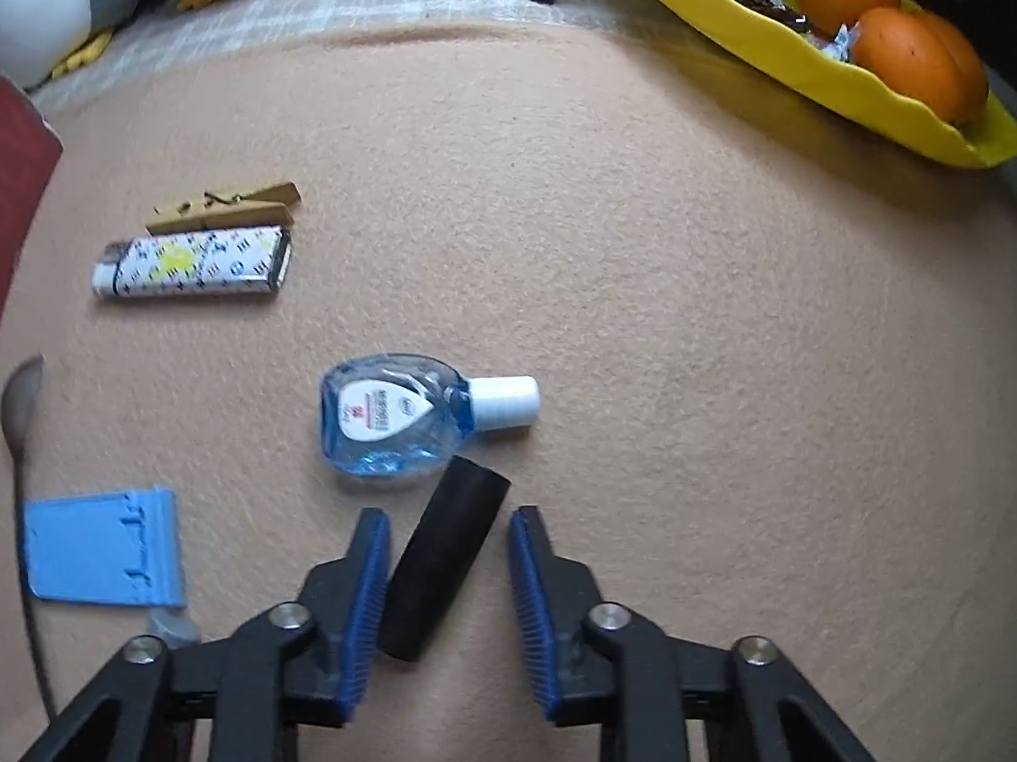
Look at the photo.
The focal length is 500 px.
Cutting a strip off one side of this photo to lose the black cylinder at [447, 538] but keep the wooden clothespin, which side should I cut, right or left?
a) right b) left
a) right

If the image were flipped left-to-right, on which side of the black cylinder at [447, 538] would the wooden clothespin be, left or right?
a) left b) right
b) right

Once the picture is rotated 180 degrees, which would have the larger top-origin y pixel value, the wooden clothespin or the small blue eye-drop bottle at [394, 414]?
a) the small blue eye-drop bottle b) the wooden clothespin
b) the wooden clothespin

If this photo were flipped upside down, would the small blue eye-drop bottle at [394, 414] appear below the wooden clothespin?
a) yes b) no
b) no

